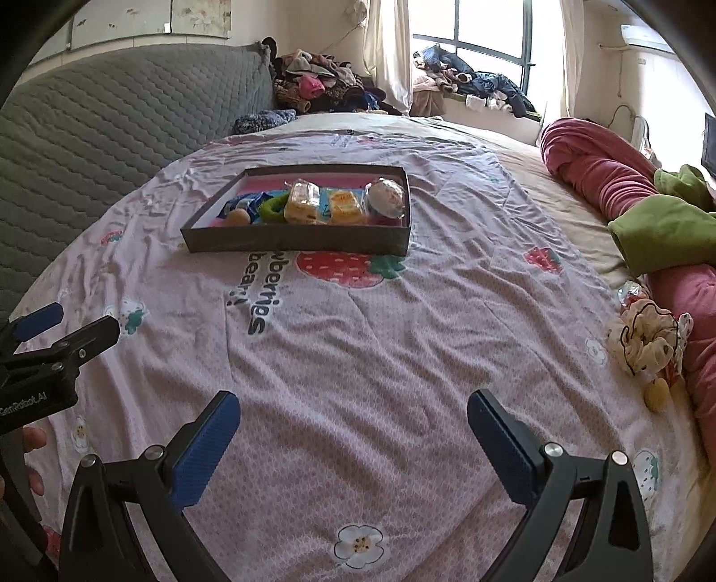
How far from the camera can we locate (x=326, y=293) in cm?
25.0

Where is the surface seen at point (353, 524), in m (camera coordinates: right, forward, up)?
(-0.001, 0.118, -0.116)

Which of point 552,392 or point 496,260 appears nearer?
point 552,392

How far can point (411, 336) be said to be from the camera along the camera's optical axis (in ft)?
0.69

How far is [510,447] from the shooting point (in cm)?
6.9

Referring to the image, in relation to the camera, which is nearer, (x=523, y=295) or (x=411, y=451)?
(x=411, y=451)

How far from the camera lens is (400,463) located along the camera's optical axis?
0.468 feet

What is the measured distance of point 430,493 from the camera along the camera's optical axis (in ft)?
0.43

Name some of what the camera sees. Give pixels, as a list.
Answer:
- rolled pink blanket (604, 166)

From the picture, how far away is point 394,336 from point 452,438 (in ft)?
0.29

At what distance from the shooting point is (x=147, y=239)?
342 mm

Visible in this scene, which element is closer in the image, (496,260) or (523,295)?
(523,295)

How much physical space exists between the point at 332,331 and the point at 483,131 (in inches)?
62.35

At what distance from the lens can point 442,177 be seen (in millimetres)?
466

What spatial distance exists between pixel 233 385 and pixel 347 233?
0.20m

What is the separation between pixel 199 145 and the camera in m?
0.81

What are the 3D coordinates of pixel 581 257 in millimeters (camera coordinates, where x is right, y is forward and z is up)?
(358, 318, 88)

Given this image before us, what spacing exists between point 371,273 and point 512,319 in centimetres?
14.4
